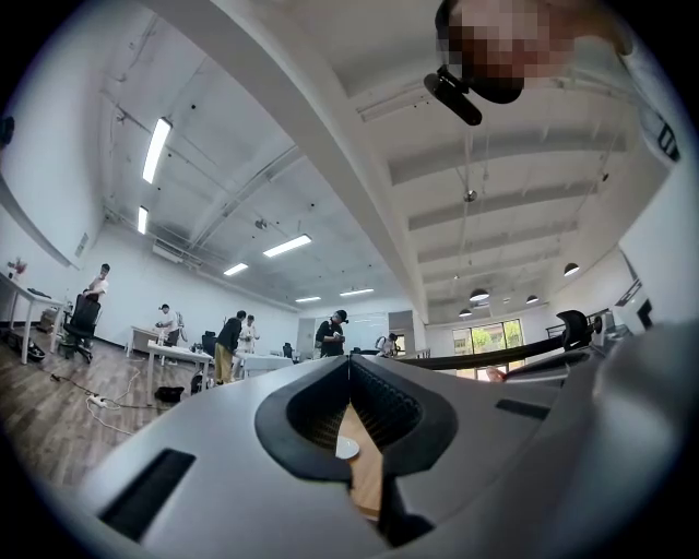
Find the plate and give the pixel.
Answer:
(346, 448)

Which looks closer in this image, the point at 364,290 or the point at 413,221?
the point at 413,221

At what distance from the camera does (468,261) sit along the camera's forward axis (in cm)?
474.8

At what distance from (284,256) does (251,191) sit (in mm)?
2560

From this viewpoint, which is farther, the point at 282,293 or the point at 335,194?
the point at 282,293

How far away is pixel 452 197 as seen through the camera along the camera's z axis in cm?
288.2

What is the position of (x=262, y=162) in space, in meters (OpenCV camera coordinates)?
(-1.346, -1.813, 2.088)

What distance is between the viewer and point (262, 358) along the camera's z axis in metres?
3.138

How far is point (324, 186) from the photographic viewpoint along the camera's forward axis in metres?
2.770

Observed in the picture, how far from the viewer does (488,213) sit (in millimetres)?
3067

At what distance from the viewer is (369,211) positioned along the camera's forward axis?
136.2 centimetres

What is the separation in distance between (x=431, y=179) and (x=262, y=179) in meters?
2.989

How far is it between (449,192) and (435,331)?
577.4 centimetres

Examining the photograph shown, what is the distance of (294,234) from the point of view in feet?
13.223

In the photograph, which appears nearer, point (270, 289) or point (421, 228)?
point (421, 228)

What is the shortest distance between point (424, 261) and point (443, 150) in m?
3.203

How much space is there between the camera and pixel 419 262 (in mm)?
4775

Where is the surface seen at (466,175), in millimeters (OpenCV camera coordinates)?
(1611, -1413, 1759)
